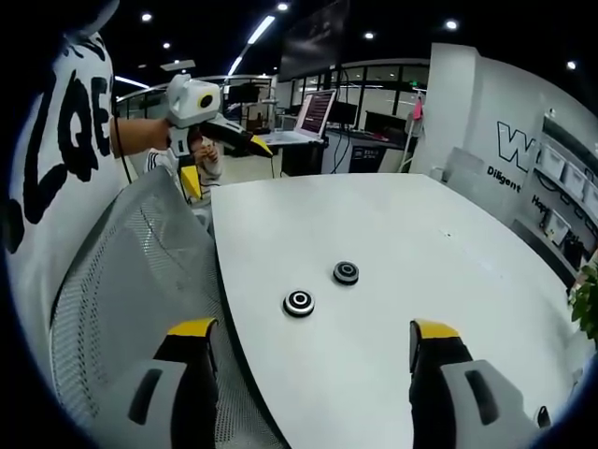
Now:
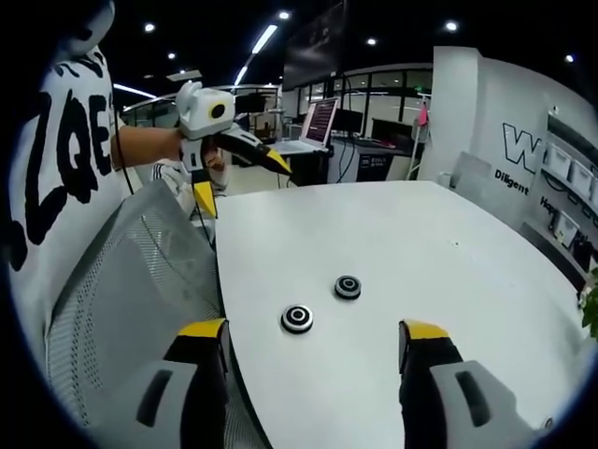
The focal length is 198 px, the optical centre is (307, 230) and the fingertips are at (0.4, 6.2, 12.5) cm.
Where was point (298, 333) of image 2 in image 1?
[300, 317]
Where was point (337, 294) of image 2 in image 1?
[336, 279]
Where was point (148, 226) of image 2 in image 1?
[146, 217]
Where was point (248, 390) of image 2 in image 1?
[253, 374]
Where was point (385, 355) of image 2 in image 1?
[384, 340]
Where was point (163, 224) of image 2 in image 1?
[161, 214]
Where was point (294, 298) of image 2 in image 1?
[294, 284]
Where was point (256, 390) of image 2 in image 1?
[261, 374]
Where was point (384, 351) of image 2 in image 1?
[383, 336]
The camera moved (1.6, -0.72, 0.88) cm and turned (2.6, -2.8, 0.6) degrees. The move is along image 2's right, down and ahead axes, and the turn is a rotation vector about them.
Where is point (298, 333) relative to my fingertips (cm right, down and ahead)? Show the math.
In image 1: (300, 317)
Lens distortion: small
Corrected for the turn = (300, 317) rotated by (-2.6, 2.8, -0.6) degrees = (311, 328)
Parallax in x = 311 - 298 = 13 px
Pixels from centre = 311 - 307 = 4 px
Depth = (focal length × move right - pixels from centre × move ahead) / parallax = (198 × 1.6 - 4 × 0.88) / 13 = (316.8 - 3.52) / 13 = 313.28 / 13 = 24.1 cm
Right of the camera ≈ -1.2 cm
Down from the camera ≈ 13.9 cm
From the fingertips = (right, down, depth) - fingertips = (-1.2, 13.9, 24.1) - (0.4, 6.2, 12.5) = (-1.6, 7.7, 11.6) cm
Is that point where the fingertips would close? no
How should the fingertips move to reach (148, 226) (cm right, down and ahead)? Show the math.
In image 1: (146, 217)
Lens distortion: too large to triangulate
Depth ≈ 20.7 cm
Right of the camera ≈ -21.8 cm
Down from the camera ≈ -0.5 cm
From the fingertips = (right, down, depth) - fingertips = (-21.8, -0.5, 20.7) - (0.4, 6.2, 12.5) = (-22.2, -6.7, 8.2) cm
Is that point where the fingertips would close? no
